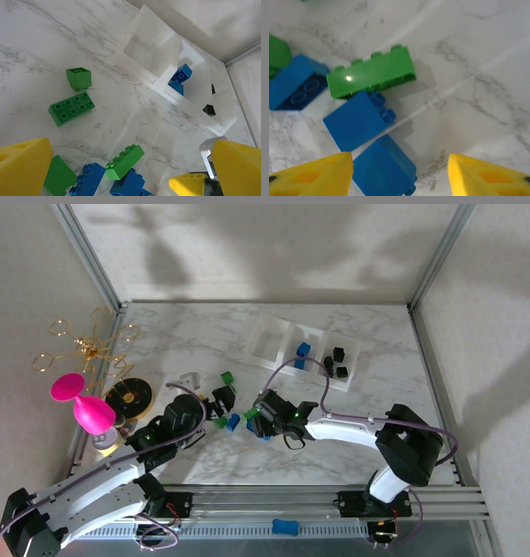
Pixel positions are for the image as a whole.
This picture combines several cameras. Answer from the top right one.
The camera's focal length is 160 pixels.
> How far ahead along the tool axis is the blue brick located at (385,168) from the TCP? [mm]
8 millimetres
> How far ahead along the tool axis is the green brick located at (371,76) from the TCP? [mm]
39 millimetres
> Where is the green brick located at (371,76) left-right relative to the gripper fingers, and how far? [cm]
2.1 centimetres left
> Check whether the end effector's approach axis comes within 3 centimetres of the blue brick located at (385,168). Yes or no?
yes
